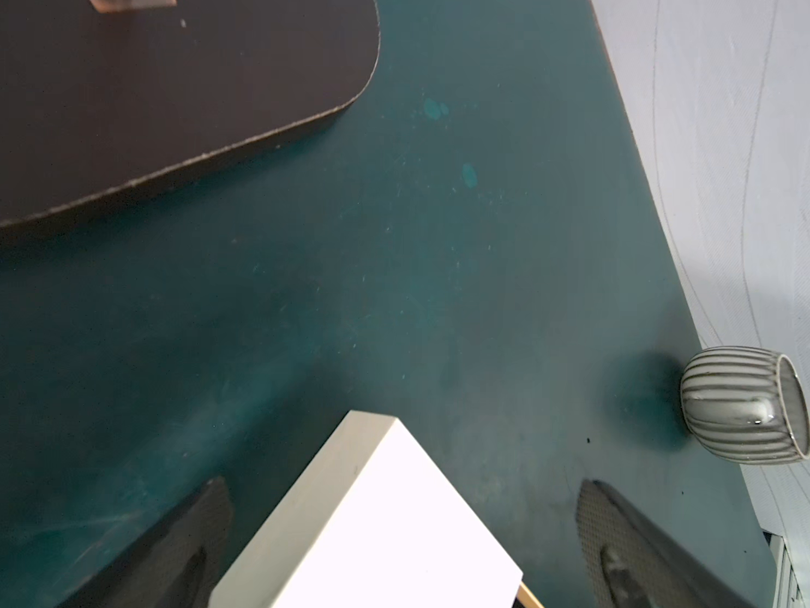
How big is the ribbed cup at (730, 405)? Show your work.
True span ≈ 11.3 cm
Edges: (682, 405), (805, 405)
Span in pixels = 805 − 682 = 123 px
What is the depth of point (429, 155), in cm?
20.9
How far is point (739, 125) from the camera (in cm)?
38.2
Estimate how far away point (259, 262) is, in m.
0.143
